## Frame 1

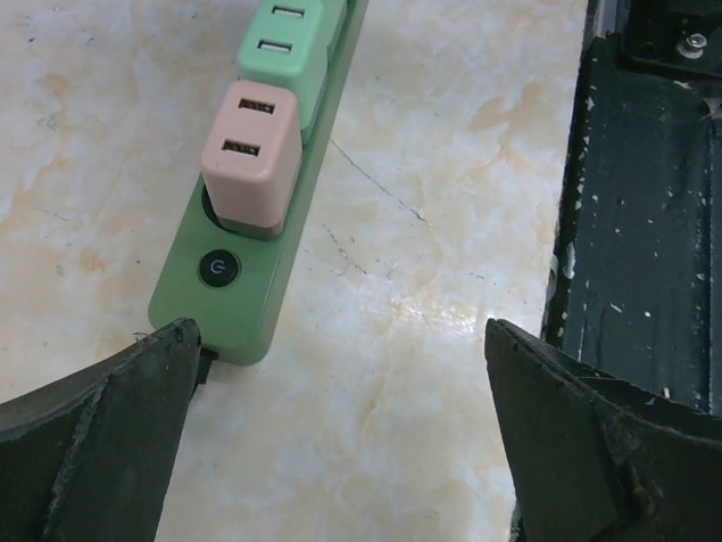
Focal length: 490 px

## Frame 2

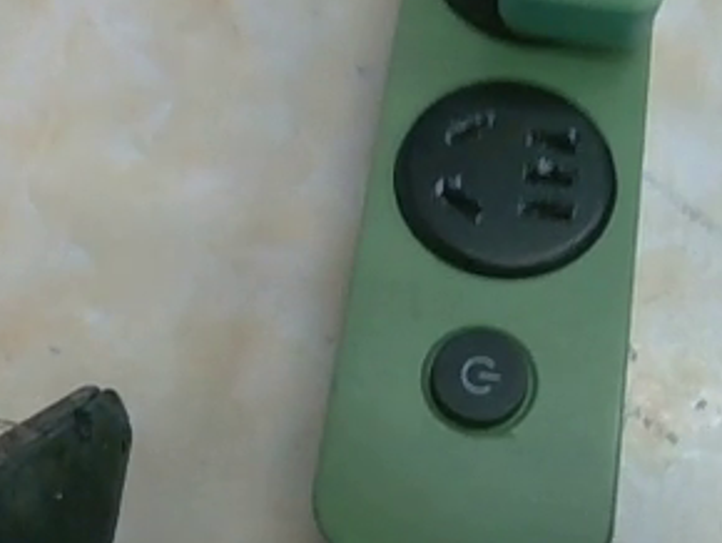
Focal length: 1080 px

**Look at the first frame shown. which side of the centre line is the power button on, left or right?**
left

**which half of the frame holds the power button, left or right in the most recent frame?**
right

